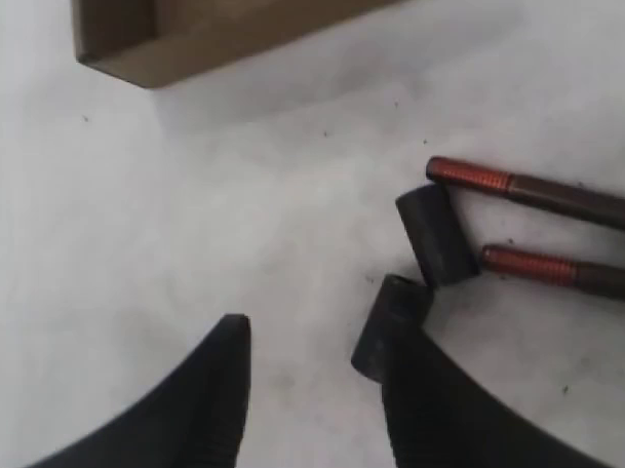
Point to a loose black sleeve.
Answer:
[393,320]

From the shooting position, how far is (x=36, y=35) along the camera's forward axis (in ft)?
0.902

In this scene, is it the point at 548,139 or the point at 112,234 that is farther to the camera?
the point at 112,234

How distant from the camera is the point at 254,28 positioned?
19.1 cm

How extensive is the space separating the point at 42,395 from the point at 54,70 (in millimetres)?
165

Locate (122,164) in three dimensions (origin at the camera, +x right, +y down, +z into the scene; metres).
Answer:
(-0.090, -0.033, 0.240)

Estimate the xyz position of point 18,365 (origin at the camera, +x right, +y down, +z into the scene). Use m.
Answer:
(-0.146, 0.066, 0.258)

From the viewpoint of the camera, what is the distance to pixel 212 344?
0.327ft

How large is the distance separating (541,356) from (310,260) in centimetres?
8.5

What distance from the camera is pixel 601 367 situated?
15.1 cm

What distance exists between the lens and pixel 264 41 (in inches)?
7.99

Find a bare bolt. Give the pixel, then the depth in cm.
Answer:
(534, 193), 15.3 cm

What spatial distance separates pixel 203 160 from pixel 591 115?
150 mm

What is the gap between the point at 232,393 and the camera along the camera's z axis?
0.101 metres

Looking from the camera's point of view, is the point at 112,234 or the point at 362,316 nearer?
the point at 362,316

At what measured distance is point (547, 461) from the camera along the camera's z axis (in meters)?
0.066

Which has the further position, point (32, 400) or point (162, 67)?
point (32, 400)

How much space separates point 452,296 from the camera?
0.171 metres
